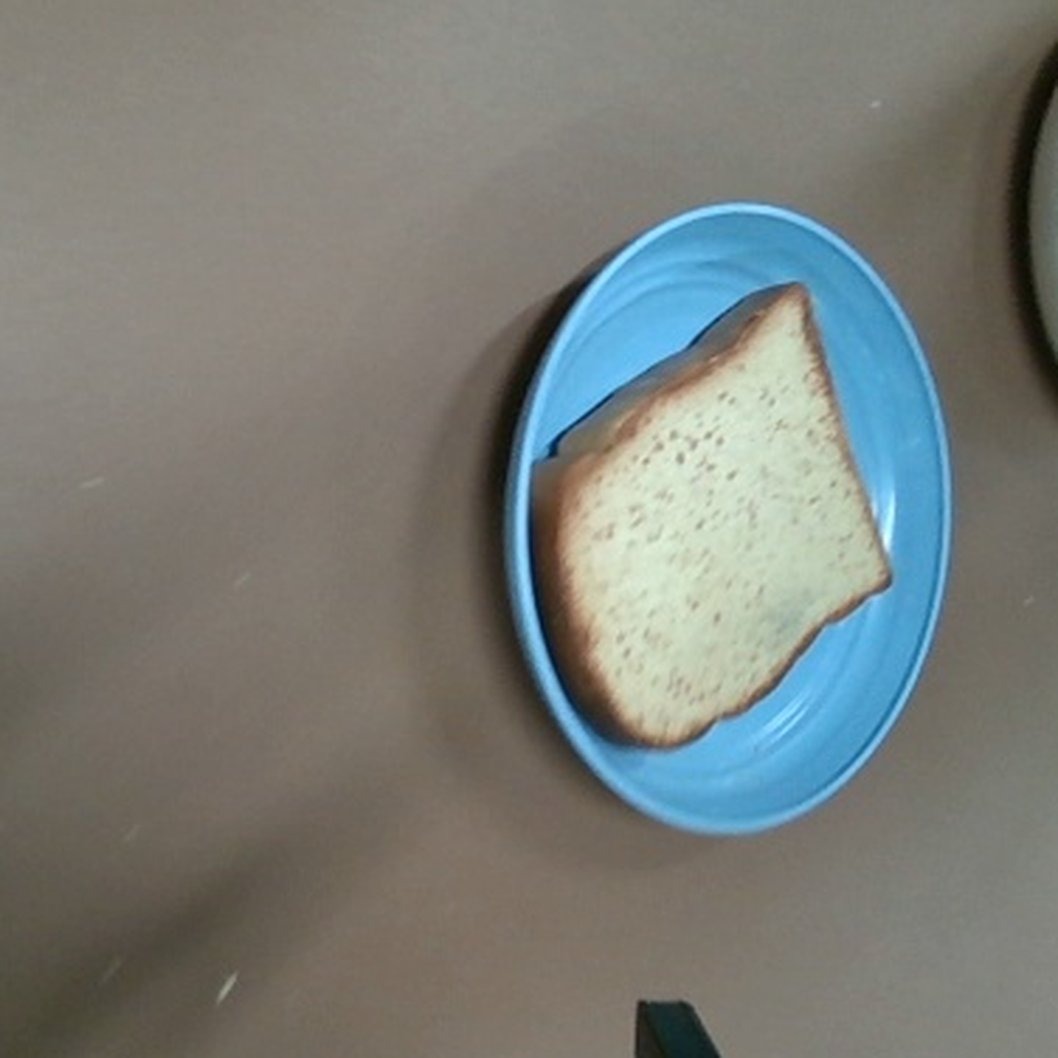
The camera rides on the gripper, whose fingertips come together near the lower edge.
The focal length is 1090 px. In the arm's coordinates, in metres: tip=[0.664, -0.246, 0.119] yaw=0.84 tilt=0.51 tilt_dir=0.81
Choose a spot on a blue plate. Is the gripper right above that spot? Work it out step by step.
Blue plate: at (853, 690)
Going straight down, the gripper lands at: (103, 823)
Offset right in the picture ≈ 0.267 m
Offset up in the picture ≈ 0.007 m
Picture right, in the arm's axes = (cos(yaw), sin(yaw)) = (cos(0.84), sin(0.84)) = (0.667, 0.745)
Picture up, in the arm's axes = (-sin(yaw), cos(yaw)) = (-0.745, 0.667)
Move = offset right · picture right + offset up · picture up = 0.267 · (0.667, 0.745) + 0.007 · (-0.745, 0.667) = (0.173, 0.204) m
Goal = tip + move = (0.664, -0.246) + (0.173, 0.204) = (0.837, -0.042) m
Length of the move = √(0.173² + 0.204²) = 0.267 m
Lined up (within 0.02 m)? 0.267 ≥ 0.02, so no
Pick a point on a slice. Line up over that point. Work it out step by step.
Slice: at (710, 524)
Going straight down, the gripper lands at: (103, 823)
Offset right in the picture ≈ 0.184 m
Offset up in the picture ≈ 0.069 m
Picture right, in the arm's axes = (cos(yaw), sin(yaw)) = (cos(0.84), sin(0.84)) = (0.667, 0.745)
Picture up, in the arm's axes = (-sin(yaw), cos(yaw)) = (-0.745, 0.667)
Move = offset right · picture right + offset up · picture up = 0.184 · (0.667, 0.745) + 0.069 · (-0.745, 0.667) = (0.071, 0.183) m
Goal = tip + move = (0.664, -0.246) + (0.071, 0.183) = (0.735, -0.063) m
Length of the move = √(0.071² + 0.183²) = 0.196 m
Lined up to begin with (within 0.02 m)? 0.196 ≥ 0.02, so no
